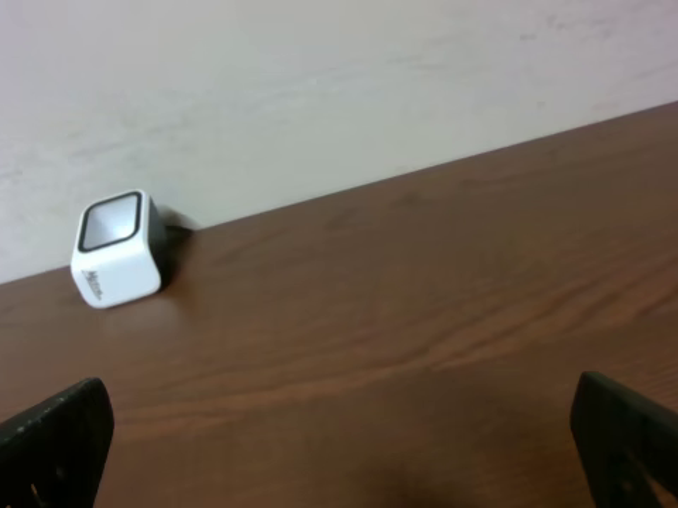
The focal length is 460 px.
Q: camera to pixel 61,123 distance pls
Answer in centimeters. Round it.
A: 54 cm.
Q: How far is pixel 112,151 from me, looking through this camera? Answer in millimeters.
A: 556 mm.
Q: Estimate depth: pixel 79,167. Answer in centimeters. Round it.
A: 56 cm.
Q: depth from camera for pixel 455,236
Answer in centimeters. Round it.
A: 45 cm.
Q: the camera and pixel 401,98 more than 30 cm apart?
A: Yes.
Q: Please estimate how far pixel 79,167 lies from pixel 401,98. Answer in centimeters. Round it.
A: 41 cm.
